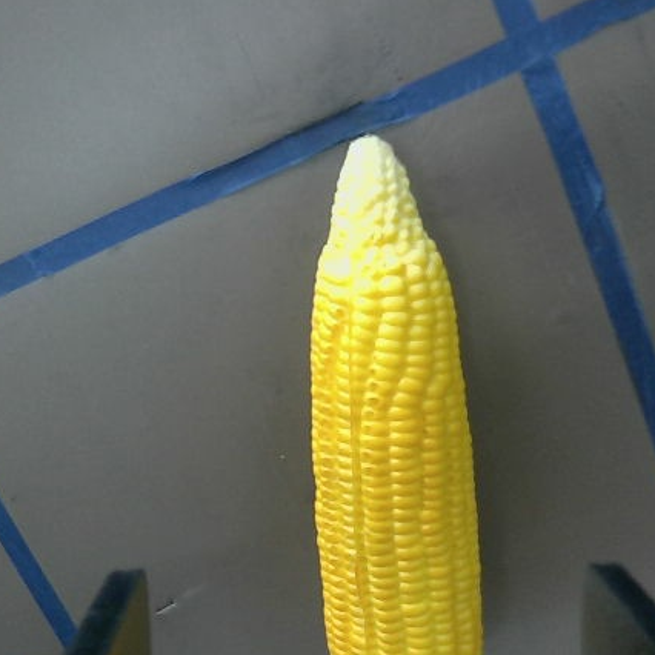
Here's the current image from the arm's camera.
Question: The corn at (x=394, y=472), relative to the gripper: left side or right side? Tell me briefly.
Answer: Right, that's it.

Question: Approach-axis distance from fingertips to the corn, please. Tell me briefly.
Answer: 0.043 m forward.

